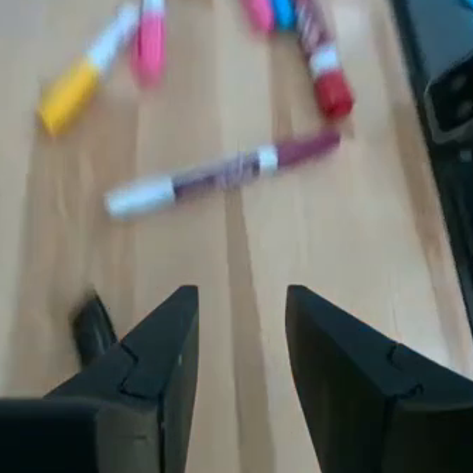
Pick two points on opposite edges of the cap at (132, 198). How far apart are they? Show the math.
Physical size ≈ 3.0 cm
Edge pixels: (107, 206), (172, 188)
Size in pixels = √((172 − 107)² + (206 − 188)²) = 67 px
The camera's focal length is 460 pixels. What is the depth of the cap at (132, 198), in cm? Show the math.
Depth = focal length × physical size ÷ size in pixels = 460 × 3.0 ÷ 67 = 20.6 cm
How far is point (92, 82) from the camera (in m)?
0.214
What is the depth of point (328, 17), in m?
0.302
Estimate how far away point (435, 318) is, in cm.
24.1
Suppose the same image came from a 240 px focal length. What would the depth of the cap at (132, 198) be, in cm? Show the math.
Depth = focal length × physical size ÷ size in pixels = 240 × 3.0 ÷ 67 = 10.7 cm
